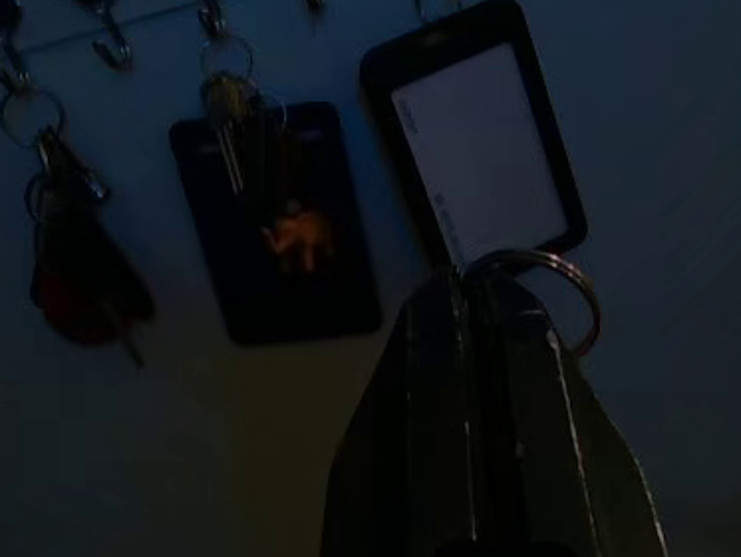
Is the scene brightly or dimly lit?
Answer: Very dimly lit
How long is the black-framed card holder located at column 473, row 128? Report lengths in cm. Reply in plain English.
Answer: The maximum extent of the black-framed card holder located at column 473, row 128 is roughly 8.0 cm.
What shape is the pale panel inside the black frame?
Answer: Rectangular
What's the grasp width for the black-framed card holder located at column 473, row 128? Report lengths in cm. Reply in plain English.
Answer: The estimated width of the black-framed card holder located at column 473, row 128 is 5.6 cm.
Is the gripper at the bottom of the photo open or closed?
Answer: Closed
